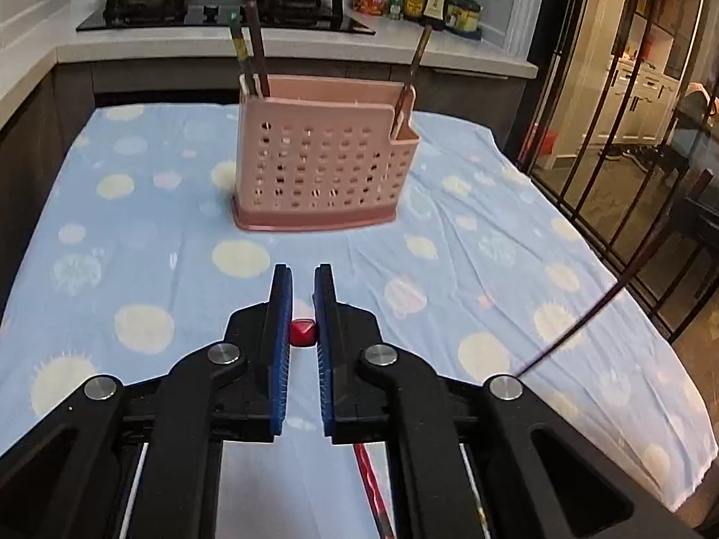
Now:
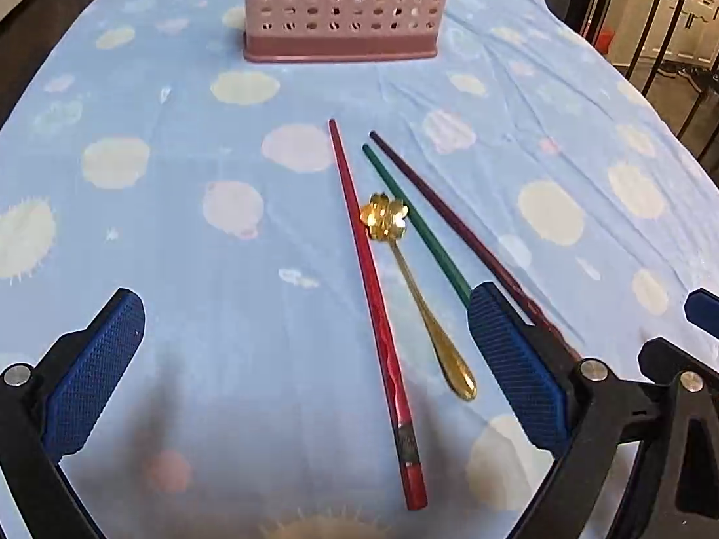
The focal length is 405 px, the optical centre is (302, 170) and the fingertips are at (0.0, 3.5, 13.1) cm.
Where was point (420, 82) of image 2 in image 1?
[382, 250]
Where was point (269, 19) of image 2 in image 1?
[260, 198]
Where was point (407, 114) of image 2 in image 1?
[372, 283]
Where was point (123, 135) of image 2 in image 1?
[145, 302]
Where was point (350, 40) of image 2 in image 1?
[326, 214]
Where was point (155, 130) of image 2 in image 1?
[171, 298]
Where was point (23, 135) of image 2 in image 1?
[46, 285]
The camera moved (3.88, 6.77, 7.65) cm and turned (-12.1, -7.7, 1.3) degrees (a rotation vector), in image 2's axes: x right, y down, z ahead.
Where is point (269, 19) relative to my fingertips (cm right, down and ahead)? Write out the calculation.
Same point in image 1: (260, 198)
Lens distortion: too large to triangulate
Depth ≈ 31.7 cm
Right of the camera ≈ -2.8 cm
Down from the camera ≈ -12.5 cm
Offset = (right, down, depth) - fingertips = (-2.8, -12.5, 31.7) - (0.0, 3.5, 13.1) = (-2.8, -16.0, 18.6) cm
If I closed now, would that point be between the fingertips? no
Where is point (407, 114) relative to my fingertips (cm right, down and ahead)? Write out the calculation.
Same point in image 1: (372, 283)
Lens distortion: too large to triangulate
Depth ≈ 29.1 cm
Right of the camera ≈ 7.8 cm
Down from the camera ≈ -4.2 cm
Offset = (right, down, depth) - fingertips = (7.8, -4.2, 29.1) - (0.0, 3.5, 13.1) = (7.8, -7.7, 16.0) cm
If I closed now, would that point be between the fingertips? no
